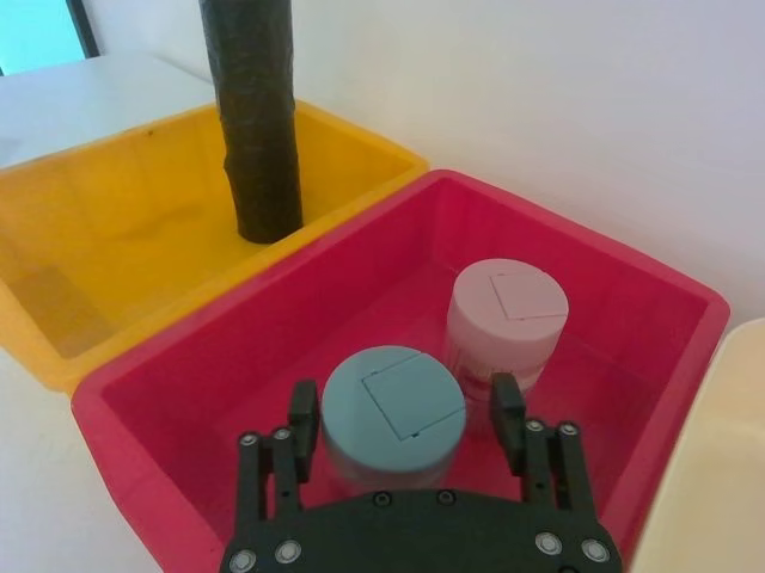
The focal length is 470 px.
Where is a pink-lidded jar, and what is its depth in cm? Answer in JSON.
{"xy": [505, 314], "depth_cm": 19.0}
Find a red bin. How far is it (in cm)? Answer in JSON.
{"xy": [646, 359], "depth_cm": 25.1}
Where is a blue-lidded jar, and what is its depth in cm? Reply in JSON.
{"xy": [393, 412], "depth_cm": 15.3}
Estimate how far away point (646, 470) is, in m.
0.153
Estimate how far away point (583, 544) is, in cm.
9.6
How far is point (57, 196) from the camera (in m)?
0.291
